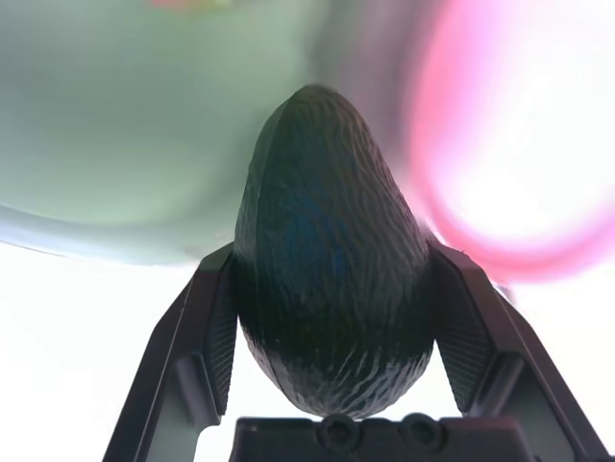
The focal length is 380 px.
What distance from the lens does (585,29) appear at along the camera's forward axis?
0.666 feet

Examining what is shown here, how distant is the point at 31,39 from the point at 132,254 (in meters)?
0.101

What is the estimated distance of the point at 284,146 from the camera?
96mm

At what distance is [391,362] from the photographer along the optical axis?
0.096 m

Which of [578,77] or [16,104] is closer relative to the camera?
[16,104]

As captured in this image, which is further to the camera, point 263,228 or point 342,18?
point 342,18

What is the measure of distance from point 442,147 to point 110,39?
0.170 metres

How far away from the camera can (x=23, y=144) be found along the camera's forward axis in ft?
0.543

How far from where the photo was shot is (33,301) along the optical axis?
0.185 metres

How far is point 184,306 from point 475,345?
68 millimetres

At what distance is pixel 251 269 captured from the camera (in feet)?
0.322

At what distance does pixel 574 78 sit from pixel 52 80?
0.265 m

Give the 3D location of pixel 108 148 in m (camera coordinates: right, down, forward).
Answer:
(-0.090, -0.038, 0.173)

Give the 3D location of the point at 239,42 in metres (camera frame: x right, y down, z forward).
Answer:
(-0.029, -0.087, 0.174)

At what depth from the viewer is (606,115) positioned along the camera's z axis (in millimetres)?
219

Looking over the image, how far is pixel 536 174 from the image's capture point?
8.62 inches

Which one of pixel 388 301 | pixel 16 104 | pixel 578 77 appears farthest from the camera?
pixel 578 77

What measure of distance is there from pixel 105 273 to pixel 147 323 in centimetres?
3.4

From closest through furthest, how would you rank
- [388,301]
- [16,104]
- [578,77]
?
[388,301]
[16,104]
[578,77]

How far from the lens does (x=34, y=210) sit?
17.4 cm

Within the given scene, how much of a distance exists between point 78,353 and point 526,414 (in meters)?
0.205

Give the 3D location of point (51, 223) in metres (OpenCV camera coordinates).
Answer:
(-0.119, -0.003, 0.177)
